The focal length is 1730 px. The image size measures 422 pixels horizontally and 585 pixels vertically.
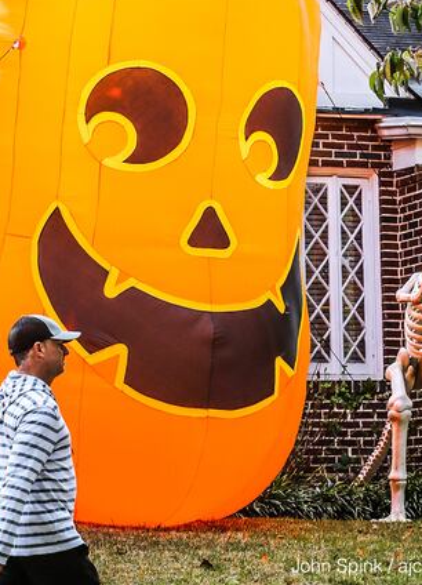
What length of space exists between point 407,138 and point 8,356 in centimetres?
668

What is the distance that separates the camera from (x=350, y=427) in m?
16.1

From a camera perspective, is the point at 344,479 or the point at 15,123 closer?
the point at 15,123

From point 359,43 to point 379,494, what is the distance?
490 centimetres

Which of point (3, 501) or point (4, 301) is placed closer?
point (3, 501)

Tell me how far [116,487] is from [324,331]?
18.5ft

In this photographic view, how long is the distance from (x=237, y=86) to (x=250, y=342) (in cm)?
169

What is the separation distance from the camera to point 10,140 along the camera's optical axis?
11.2m

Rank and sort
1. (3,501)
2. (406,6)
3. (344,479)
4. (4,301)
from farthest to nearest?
(344,479) → (4,301) → (406,6) → (3,501)

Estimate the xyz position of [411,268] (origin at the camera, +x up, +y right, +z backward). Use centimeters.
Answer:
(23, 190, -1645)

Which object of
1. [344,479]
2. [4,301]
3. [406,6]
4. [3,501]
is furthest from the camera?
[344,479]

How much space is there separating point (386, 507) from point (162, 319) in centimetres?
384

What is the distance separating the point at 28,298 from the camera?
11.0 metres

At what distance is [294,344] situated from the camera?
1174 centimetres

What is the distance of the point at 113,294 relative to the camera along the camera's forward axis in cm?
1098

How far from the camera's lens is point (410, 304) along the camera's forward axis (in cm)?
1338

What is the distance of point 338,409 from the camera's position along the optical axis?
1582 centimetres

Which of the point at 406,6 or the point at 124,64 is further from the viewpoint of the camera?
the point at 124,64

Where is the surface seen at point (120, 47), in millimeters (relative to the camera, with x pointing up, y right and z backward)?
(1591, -587, -11213)

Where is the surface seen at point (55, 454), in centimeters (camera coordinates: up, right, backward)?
(-59, -57, -635)

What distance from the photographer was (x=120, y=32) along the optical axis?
36.8 feet

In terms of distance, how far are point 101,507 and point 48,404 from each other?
16.3 ft

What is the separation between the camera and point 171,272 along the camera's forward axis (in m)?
11.1
